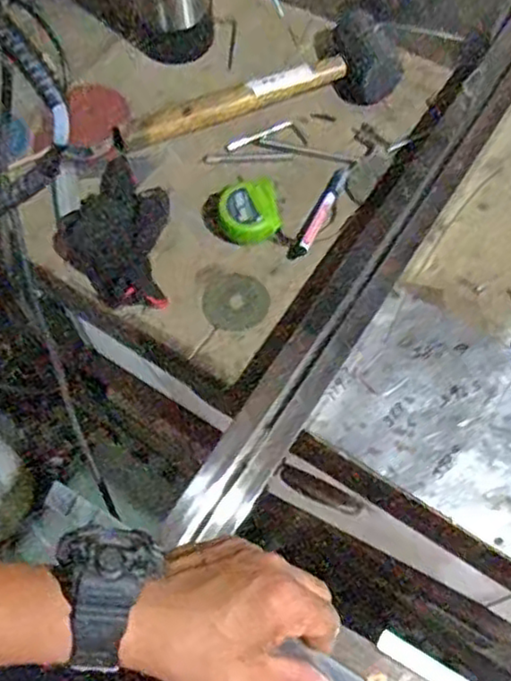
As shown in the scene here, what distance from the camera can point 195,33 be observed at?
887mm

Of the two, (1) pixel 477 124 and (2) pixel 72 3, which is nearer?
(1) pixel 477 124

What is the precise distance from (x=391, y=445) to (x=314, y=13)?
576mm

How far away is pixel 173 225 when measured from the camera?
773 millimetres

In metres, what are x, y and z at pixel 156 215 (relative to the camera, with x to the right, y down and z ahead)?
(-0.108, -0.136, 0.789)

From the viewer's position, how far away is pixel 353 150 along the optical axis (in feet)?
2.67

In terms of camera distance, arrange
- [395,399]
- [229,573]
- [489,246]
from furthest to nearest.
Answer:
[489,246] → [395,399] → [229,573]

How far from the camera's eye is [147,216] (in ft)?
2.58

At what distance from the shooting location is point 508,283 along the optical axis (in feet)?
2.40

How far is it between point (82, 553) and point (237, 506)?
0.975 ft

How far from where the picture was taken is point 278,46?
919 mm

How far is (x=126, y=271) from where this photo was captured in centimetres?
75.1

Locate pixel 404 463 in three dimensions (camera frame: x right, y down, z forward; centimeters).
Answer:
(14.6, 12.1, 64.6)

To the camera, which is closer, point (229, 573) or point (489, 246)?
point (229, 573)

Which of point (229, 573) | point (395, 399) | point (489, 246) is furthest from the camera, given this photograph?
point (489, 246)

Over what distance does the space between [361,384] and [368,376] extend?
0.01 meters

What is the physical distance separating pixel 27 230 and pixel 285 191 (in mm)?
290

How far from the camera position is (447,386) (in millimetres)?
679

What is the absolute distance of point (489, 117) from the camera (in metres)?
0.81

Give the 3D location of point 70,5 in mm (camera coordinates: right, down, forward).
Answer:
(-217, -394, 886)

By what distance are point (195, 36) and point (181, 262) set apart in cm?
31.8

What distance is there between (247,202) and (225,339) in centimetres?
15.6

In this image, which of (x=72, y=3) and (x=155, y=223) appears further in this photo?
(x=72, y=3)
